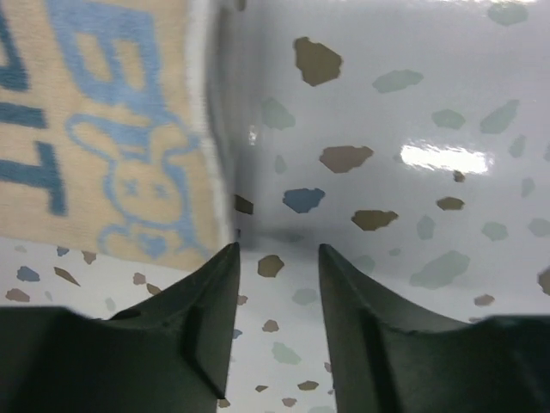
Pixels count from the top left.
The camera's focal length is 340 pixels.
Robot, how far are your fingertips from the towel at (112, 168)?
[1] 601 millimeters
[2] 84 millimeters
[3] 162 millimeters
[4] 312 millimeters
Answer:
[2]
